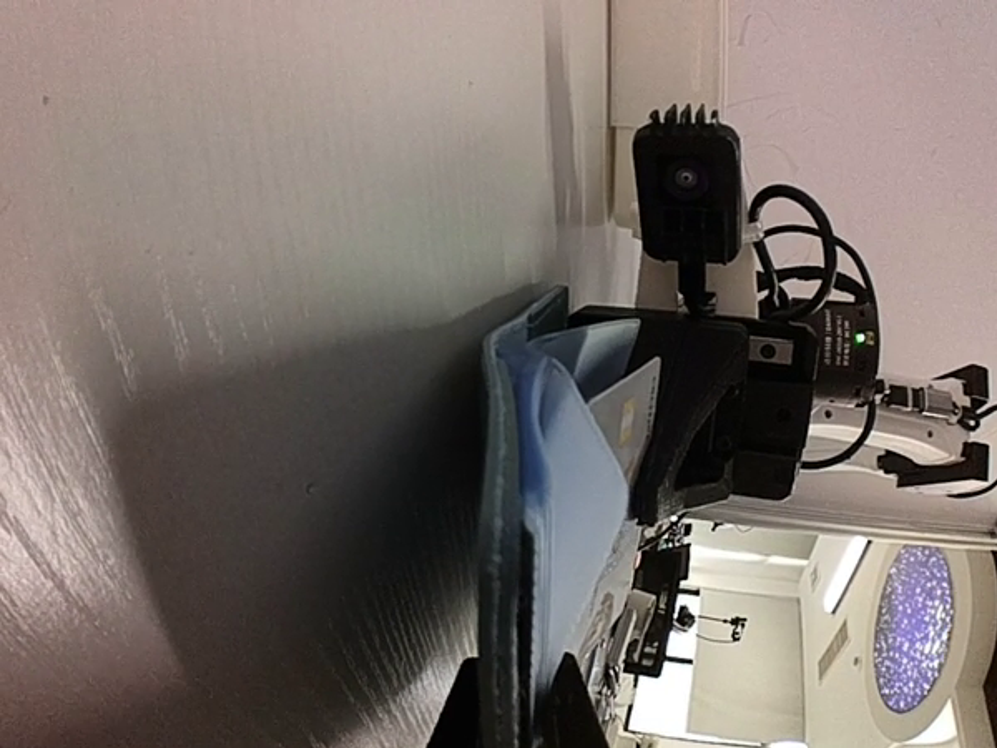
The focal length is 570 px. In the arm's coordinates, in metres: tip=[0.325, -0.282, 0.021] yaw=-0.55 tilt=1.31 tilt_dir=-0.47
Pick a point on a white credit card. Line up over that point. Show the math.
White credit card: at (625, 408)
Where the gripper would land: (389, 652)
Offset right in the image ≈ 0.069 m
Offset up in the image ≈ 0.027 m
Image right, in the arm's axes = (cos(yaw), sin(yaw)) = (cos(-0.55), sin(-0.55)) = (0.853, -0.523)
Image up, in the arm's axes = (-sin(yaw), cos(yaw)) = (0.523, 0.853)
Move = offset right · image right + offset up · image up = 0.069 · (0.853, -0.523) + 0.027 · (0.523, 0.853) = (0.073, -0.013) m
New position = tip + move = (0.325, -0.282) + (0.073, -0.013) = (0.398, -0.295) m
Distance to move = √(0.073² + (-0.013)²) = 0.074 m
Already lined up (within 0.02 m)? 0.074 ≥ 0.02, so no
